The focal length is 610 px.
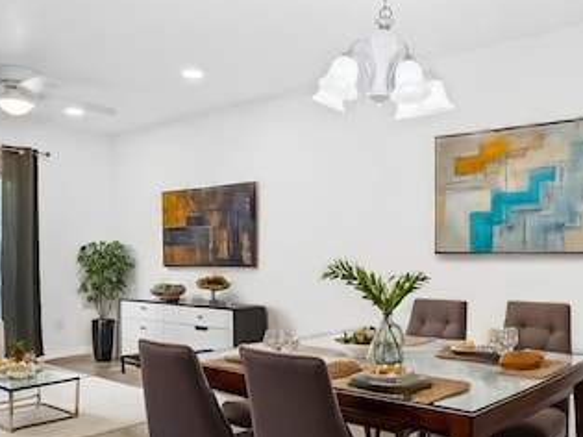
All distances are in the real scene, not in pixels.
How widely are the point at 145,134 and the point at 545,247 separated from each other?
5.01 metres

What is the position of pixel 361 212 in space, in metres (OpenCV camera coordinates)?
(0.56, -0.05, 4.73)

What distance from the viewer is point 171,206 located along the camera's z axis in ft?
22.2

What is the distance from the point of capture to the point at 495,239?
377cm

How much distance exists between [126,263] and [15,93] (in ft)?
9.10

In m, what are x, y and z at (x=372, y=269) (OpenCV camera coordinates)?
(0.64, 0.39, 4.63)

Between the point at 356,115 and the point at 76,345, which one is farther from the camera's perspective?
the point at 76,345

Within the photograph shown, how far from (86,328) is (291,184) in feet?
11.8

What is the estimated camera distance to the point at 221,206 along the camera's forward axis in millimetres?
6105

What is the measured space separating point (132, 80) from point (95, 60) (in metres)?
0.54

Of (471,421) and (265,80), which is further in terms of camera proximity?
(265,80)

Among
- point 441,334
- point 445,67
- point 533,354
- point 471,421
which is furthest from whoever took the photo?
point 445,67

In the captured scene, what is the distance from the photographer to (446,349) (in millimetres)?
2723

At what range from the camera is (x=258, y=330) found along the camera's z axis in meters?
5.53

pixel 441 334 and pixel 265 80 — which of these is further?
pixel 265 80

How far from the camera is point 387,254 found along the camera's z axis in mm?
4503

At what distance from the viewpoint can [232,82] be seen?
521 centimetres

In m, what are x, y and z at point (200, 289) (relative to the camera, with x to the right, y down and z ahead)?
(-0.88, 0.73, 6.33)

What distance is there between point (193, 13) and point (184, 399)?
2.47 m

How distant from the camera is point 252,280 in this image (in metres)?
5.80

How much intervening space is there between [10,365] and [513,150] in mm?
3763

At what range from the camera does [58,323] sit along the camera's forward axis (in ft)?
23.9

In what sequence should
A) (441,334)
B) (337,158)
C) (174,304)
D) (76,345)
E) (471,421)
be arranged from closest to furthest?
(471,421)
(441,334)
(337,158)
(174,304)
(76,345)
